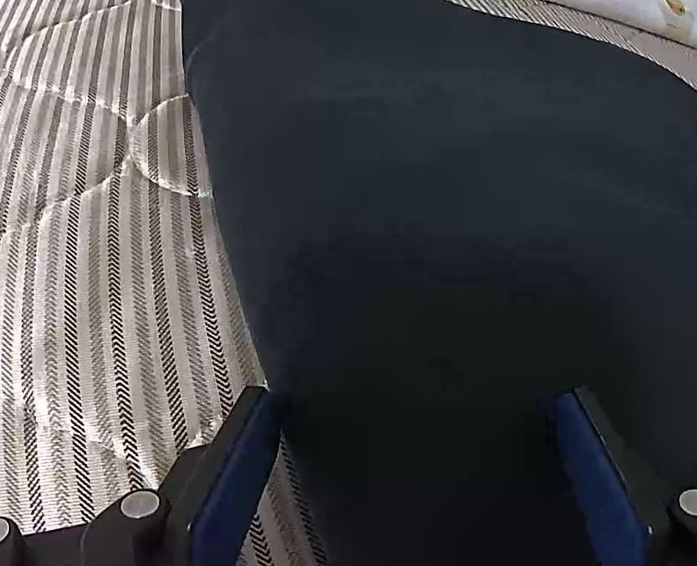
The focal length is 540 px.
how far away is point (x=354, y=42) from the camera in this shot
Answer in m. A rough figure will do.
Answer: 0.21m
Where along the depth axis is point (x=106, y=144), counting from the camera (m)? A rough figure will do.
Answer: 0.21m
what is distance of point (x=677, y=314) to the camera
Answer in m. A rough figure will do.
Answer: 0.16m
